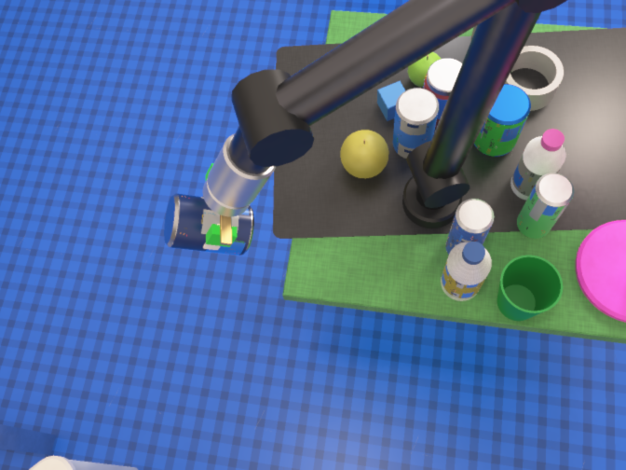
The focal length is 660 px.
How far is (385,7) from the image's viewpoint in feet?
7.088

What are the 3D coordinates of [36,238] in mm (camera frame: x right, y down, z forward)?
(-819, 9, 1950)

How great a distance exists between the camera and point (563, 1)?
2.056 feet

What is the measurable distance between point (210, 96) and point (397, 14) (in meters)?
1.520

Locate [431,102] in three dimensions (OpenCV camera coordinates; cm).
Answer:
(18.3, -20.5, 102.7)

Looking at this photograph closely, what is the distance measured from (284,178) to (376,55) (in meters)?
0.508

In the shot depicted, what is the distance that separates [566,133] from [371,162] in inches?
13.53

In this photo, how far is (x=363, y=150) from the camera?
3.483 feet

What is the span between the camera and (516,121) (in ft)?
3.347

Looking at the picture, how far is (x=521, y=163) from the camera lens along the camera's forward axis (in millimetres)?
1027

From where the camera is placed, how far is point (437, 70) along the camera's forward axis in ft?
3.474

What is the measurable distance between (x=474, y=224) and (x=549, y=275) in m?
0.137

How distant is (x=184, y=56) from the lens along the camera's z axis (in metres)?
2.150

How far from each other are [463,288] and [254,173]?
15.29 inches

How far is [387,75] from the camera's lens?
0.662 m

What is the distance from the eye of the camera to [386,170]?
3.695 feet

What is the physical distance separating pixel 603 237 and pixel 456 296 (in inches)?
9.74

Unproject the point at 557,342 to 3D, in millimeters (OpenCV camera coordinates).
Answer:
(633, 278, 1733)
